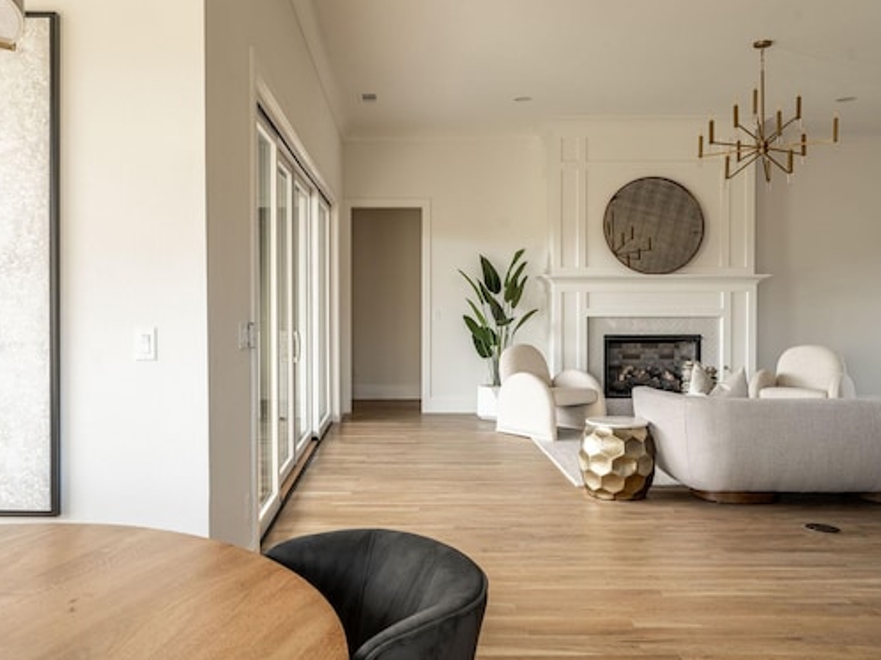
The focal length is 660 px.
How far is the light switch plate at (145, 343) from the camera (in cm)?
212.9
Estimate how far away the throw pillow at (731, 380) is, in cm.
457.0
